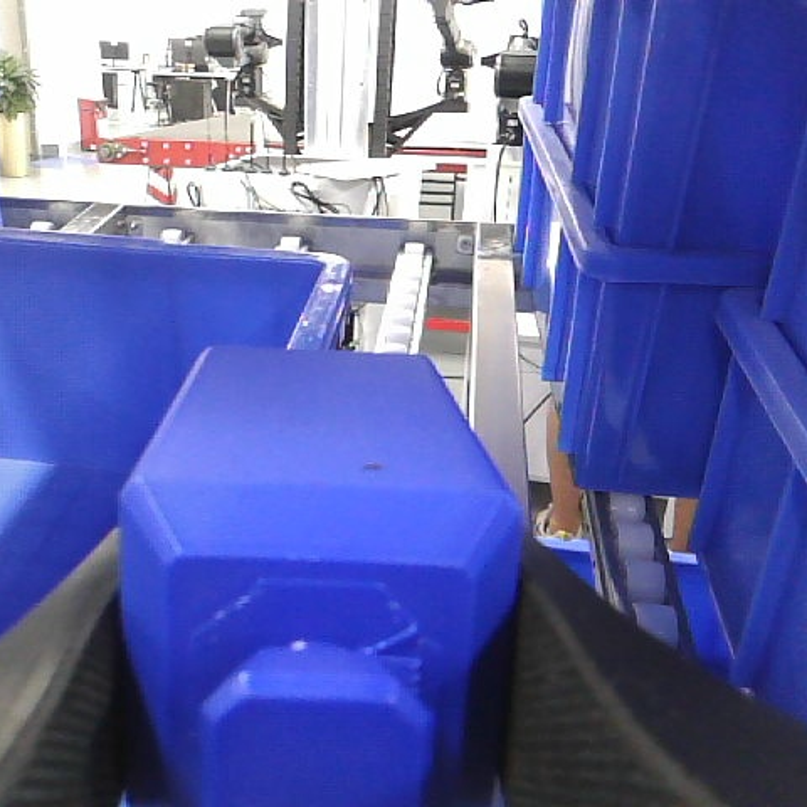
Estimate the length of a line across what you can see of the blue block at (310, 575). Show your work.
Physical size ≈ 4.3 cm
Opposite edges: (121, 575), (516, 575)
Size in the image = 516 - 121 = 395 px
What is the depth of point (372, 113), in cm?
223.4
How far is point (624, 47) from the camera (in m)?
0.468
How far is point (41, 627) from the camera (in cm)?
8.8
